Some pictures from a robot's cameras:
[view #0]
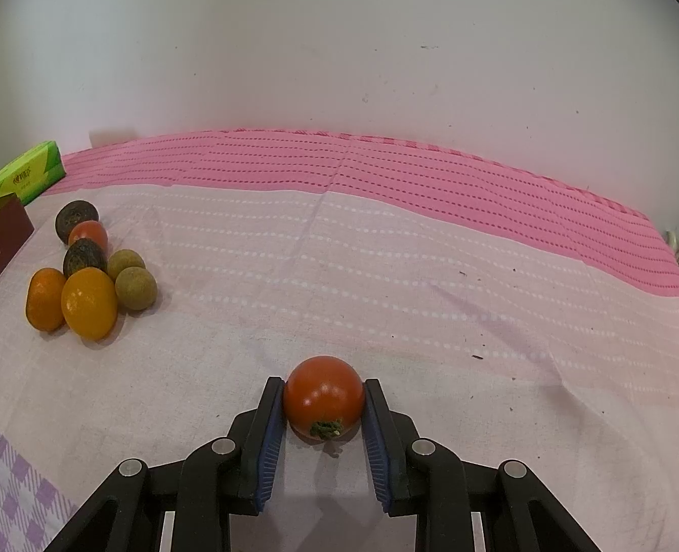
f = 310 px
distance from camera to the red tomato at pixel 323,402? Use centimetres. 9.7cm
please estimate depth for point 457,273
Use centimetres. 18.4cm
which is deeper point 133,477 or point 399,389 point 399,389
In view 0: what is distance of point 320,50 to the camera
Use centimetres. 28.3cm
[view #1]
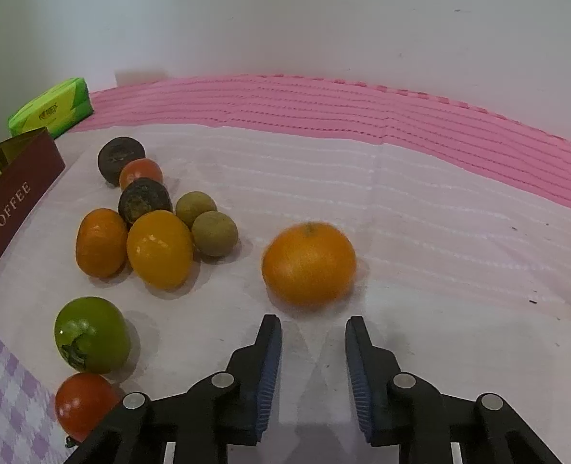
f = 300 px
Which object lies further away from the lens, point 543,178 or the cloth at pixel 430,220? point 543,178
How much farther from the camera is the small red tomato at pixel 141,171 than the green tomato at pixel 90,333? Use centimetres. 8.2cm
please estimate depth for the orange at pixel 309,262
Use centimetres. 11.4cm
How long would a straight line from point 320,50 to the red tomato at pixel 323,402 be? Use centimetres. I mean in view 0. 34.8cm
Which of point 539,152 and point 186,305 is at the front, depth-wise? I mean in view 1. point 186,305
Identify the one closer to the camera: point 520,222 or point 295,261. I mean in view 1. point 295,261
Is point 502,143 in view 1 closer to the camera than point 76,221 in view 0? no
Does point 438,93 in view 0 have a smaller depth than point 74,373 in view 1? no
